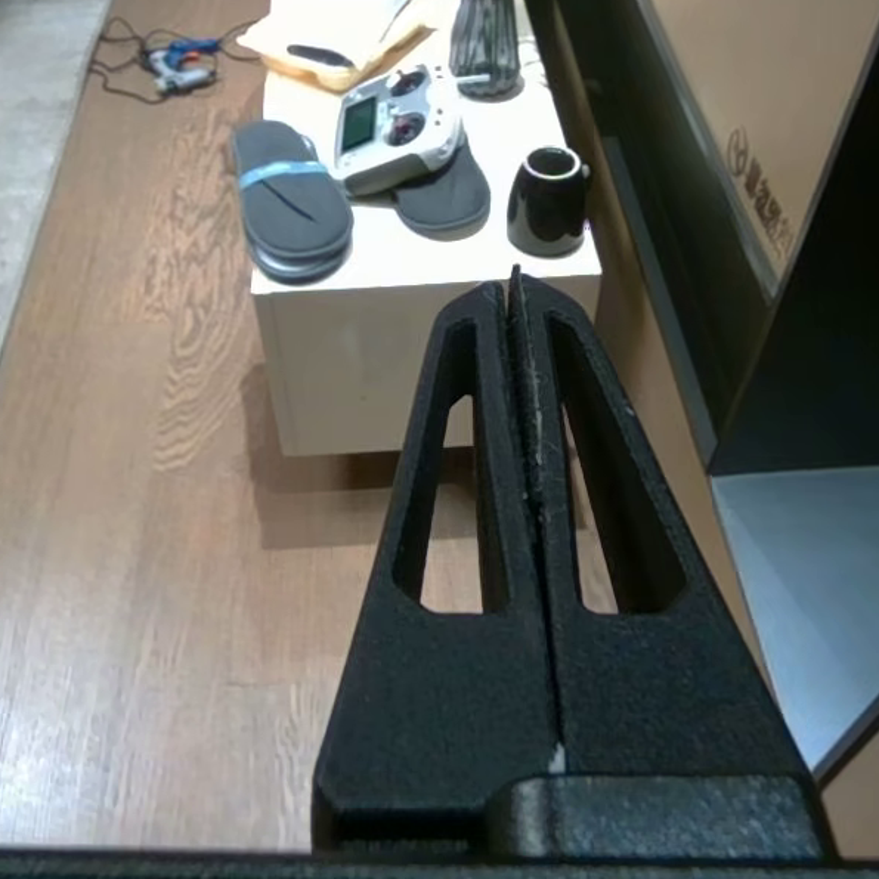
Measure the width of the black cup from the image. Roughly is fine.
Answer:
8 cm
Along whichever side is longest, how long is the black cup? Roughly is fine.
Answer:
12 cm
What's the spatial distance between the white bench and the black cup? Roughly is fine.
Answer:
28 cm
